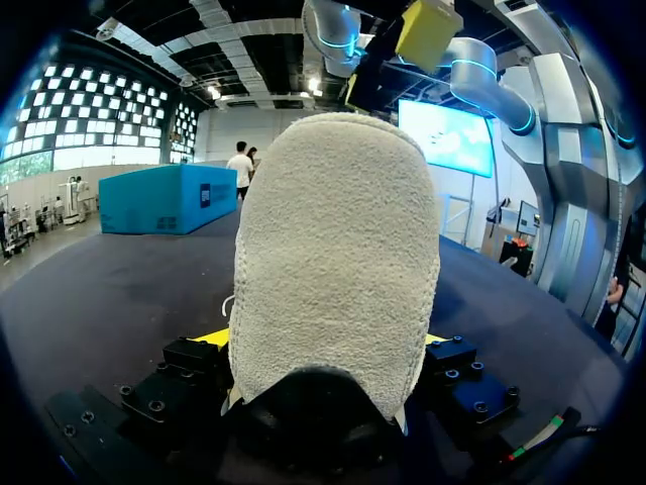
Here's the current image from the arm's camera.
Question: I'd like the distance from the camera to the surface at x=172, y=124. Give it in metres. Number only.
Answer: 4.243

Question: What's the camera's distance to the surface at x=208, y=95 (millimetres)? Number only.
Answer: 4689

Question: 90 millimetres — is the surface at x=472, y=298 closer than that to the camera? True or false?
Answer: false

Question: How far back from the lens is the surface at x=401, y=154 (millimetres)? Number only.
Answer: 56

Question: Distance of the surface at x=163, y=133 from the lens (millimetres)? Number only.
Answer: 4214

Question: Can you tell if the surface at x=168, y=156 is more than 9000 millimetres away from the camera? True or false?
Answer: false

